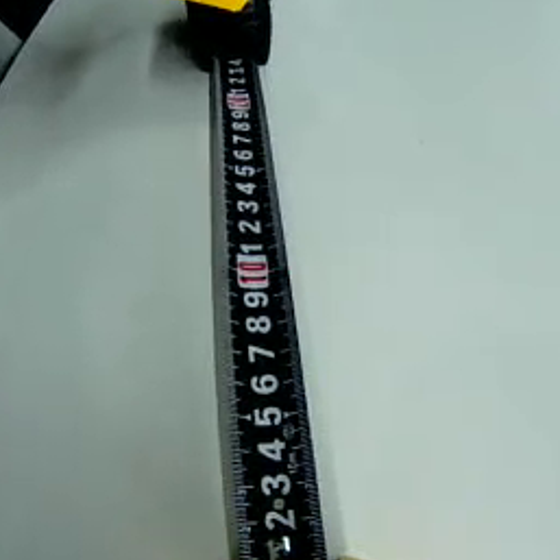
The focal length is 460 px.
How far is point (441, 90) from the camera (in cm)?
21.0
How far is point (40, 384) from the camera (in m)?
0.15
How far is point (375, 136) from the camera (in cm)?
19.4
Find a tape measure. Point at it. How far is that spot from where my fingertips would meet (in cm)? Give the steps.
Where the fingertips would meet: at (288, 558), depth: about 12.5 cm
Tape measure: at (273, 493), depth: about 12.1 cm
Forward = object depth - fingertip depth = 12.1 - 12.5 = -0.4 cm
Right of the fingertips: about -0.4 cm
Down from the fingertips: about -2.2 cm
Distance = sqrt(forward^2 + right^2 + down^2) = sqrt((-0.4)^2 + (-0.4)^2 + (-2.2)^2) = 2.3 cm
